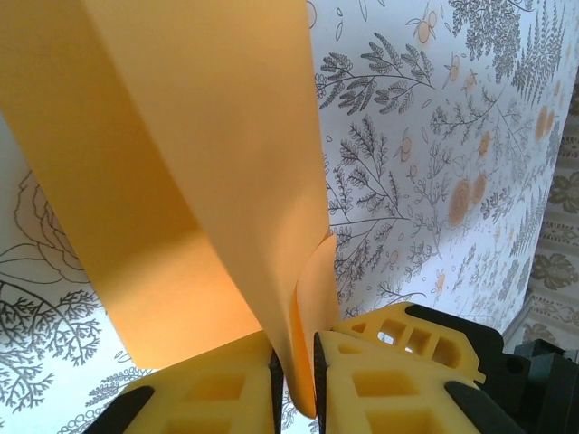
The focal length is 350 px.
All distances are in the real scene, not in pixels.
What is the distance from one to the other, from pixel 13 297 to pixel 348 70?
0.143 metres

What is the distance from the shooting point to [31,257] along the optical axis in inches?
3.45

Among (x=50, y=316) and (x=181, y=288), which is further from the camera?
(x=181, y=288)

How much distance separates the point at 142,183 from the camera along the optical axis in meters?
0.099

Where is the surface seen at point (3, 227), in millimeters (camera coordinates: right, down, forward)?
(-68, 2, 82)

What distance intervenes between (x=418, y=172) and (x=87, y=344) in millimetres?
193

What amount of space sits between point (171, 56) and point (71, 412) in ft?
0.352

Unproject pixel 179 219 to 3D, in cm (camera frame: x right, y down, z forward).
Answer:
(-3.5, 0.1, 10.8)

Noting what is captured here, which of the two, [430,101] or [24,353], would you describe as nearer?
[24,353]

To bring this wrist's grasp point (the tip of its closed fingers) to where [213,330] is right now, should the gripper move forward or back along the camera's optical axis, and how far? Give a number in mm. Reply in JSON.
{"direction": "forward", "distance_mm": 34}

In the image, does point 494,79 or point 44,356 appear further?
point 494,79

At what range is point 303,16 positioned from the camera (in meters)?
0.129

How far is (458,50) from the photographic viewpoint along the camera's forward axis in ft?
0.722

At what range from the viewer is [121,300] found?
0.344 feet

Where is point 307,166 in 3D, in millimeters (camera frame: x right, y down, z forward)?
(6, -21, 146)

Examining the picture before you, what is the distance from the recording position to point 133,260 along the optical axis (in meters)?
0.103

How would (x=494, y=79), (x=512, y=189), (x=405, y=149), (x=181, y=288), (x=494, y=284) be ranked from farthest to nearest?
(x=494, y=284)
(x=512, y=189)
(x=494, y=79)
(x=405, y=149)
(x=181, y=288)

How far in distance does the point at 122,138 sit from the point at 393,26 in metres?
0.140

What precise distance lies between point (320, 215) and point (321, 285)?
34mm

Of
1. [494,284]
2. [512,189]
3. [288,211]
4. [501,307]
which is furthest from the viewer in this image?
[501,307]

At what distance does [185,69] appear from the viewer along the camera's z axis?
0.325ft

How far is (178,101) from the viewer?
0.100 meters

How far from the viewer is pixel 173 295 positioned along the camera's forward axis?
114mm

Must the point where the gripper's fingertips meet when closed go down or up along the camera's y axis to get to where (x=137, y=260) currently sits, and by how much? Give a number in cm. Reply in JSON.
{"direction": "up", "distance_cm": 2.2}

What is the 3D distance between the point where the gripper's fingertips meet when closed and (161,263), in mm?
49

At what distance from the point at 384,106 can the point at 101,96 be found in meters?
0.133

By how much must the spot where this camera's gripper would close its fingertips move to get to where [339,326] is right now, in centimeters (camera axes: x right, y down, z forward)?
(2.0, 1.6, 6.9)
